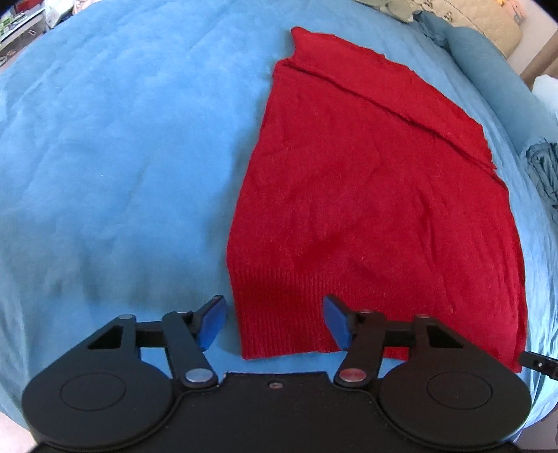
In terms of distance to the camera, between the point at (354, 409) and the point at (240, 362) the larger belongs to the point at (240, 362).
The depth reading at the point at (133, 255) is 15.3 cm.
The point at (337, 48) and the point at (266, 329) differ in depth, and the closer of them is the point at (266, 329).
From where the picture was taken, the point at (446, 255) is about 21.9 cm away.
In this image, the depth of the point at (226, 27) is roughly 30.0 cm.
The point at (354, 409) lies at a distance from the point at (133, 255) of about 15.9 cm.
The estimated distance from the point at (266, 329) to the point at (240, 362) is 2.7 cm.
